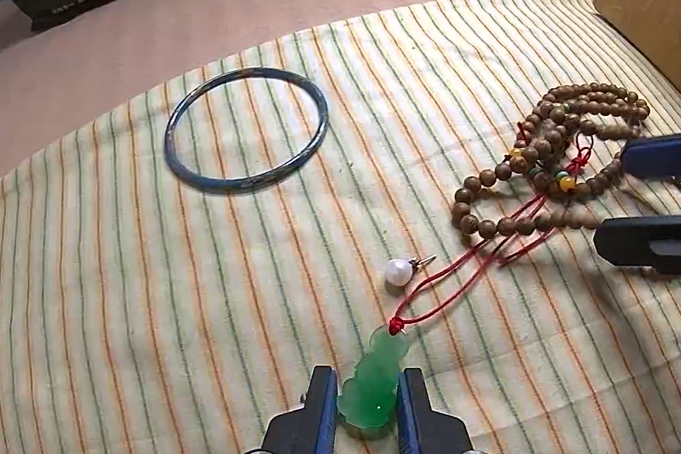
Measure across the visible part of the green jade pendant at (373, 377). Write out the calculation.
Real size ≈ 3.1 cm
Edge pixels: (359, 428), (388, 329)
Size in pixels = √((388 - 359)² + (428 - 329)²) = 103 px
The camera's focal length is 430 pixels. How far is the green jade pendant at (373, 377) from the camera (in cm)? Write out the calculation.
Distance = focal length · real size / size in pixels = 430 · 3.1 / 103 = 12.9 cm
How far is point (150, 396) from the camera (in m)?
0.119
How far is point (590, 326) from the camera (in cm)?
13.3
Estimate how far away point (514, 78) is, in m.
0.184
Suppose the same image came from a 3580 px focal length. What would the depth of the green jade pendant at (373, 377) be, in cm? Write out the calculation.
Distance = focal length · real size / size in pixels = 3580 · 3.1 / 103 = 107.7 cm
